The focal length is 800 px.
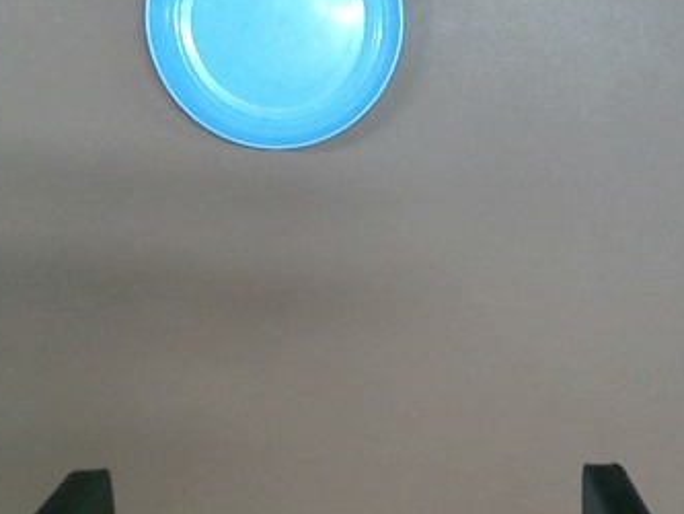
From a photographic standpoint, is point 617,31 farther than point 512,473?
No

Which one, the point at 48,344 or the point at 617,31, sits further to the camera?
the point at 48,344

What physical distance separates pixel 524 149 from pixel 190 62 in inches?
10.84

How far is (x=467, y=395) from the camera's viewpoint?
0.69 meters

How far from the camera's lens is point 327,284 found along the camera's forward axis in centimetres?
67.1

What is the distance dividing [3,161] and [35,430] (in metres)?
0.23

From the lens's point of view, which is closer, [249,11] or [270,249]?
[249,11]

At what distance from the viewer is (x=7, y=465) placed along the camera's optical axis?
724mm

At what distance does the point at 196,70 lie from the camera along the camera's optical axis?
2.046 feet

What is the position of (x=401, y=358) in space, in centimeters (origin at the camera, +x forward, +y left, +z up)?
(68.3, -5.1, -8.5)

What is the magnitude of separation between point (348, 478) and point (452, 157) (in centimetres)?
29.4

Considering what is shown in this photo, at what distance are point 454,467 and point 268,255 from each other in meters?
0.25

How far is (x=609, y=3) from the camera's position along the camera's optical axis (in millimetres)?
604

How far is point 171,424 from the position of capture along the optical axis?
0.71 m

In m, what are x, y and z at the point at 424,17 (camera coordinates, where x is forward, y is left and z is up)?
(0.614, -0.065, 0.190)

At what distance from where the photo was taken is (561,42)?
0.61m

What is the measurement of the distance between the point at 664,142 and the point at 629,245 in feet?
0.29

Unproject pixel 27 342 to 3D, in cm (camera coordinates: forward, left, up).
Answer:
(69.7, 26.3, -7.0)

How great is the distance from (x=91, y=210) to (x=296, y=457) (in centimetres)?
27.2

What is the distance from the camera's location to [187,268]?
2.211 ft

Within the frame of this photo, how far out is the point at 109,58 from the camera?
0.64m
